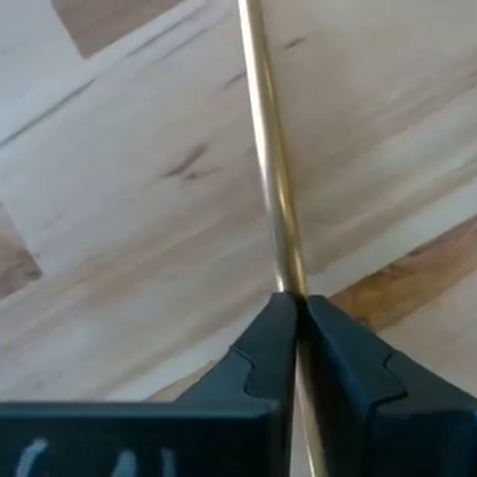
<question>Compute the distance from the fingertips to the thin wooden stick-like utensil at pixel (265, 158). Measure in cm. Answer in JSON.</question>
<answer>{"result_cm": 4.1}</answer>
